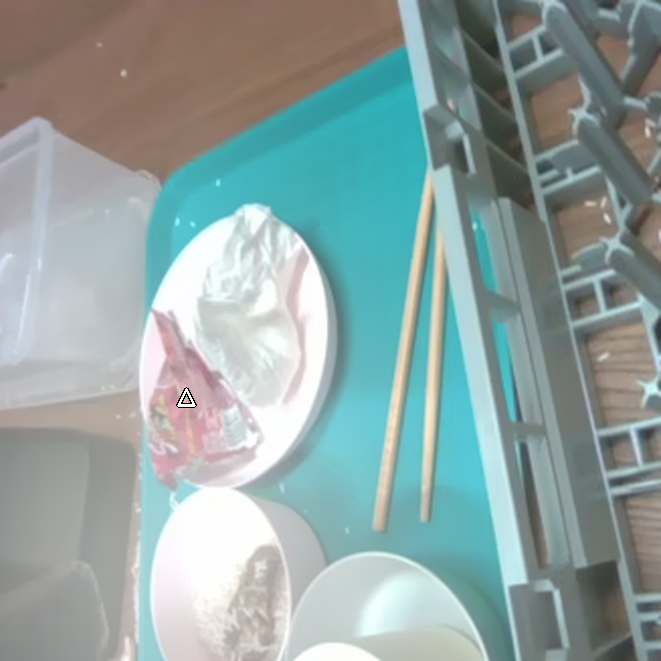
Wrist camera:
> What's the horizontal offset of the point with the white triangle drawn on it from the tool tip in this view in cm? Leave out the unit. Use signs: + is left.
+15
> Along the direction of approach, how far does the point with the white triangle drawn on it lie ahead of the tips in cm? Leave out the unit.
31
